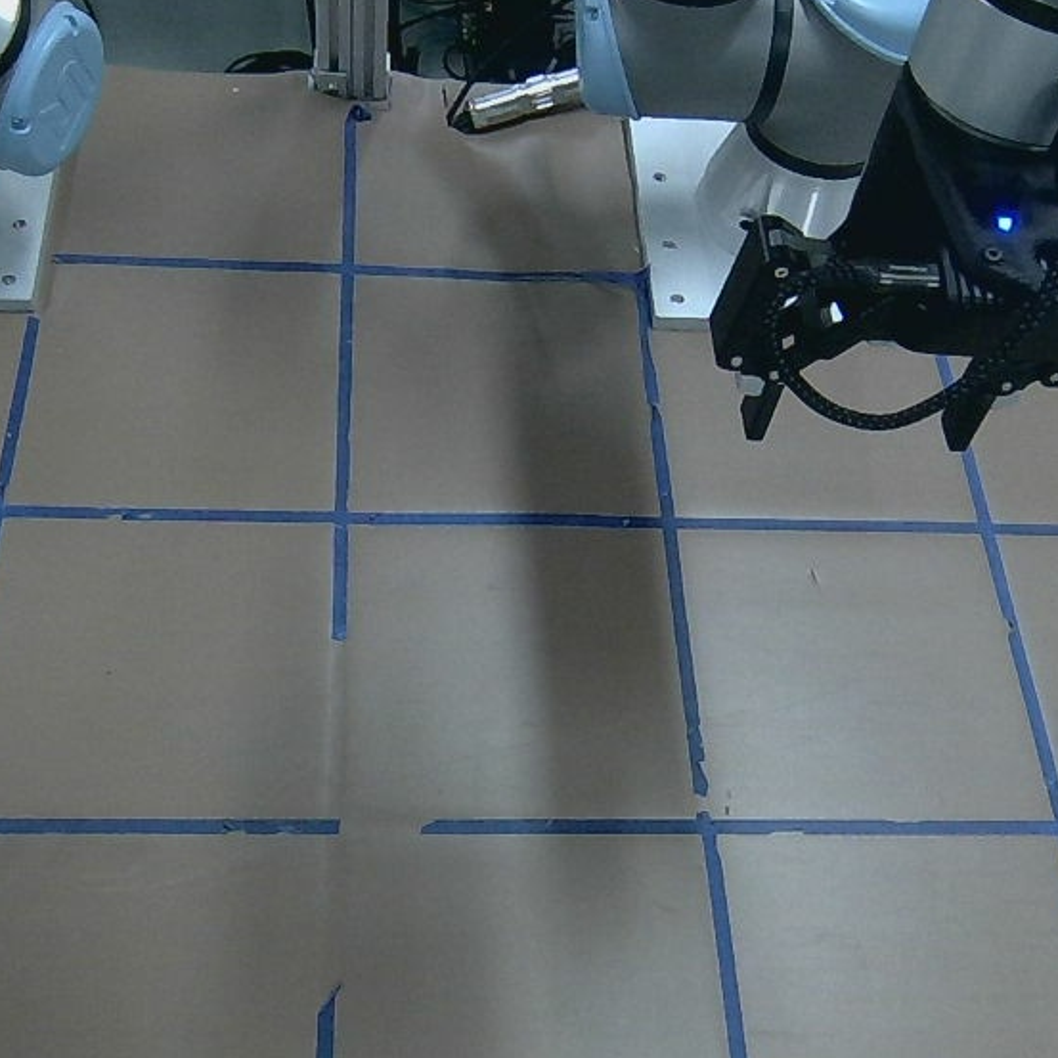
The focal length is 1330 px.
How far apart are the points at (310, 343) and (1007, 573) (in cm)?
55.1
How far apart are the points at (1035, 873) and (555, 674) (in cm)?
33.4
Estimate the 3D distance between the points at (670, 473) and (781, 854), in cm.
30.2
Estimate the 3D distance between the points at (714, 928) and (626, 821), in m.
0.086
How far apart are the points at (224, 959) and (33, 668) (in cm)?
24.6
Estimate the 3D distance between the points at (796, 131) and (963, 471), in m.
0.287
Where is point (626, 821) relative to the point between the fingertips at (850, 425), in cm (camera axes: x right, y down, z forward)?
-6.5, 21.6, 26.0
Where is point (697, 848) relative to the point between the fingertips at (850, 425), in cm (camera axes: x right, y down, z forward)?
-2.0, 23.3, 25.8
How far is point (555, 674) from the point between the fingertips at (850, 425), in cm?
34.9
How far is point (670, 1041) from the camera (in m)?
0.795
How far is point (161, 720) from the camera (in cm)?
88.5
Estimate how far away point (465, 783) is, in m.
0.868
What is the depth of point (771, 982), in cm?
81.4
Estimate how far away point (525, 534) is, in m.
0.970
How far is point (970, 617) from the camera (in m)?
0.950
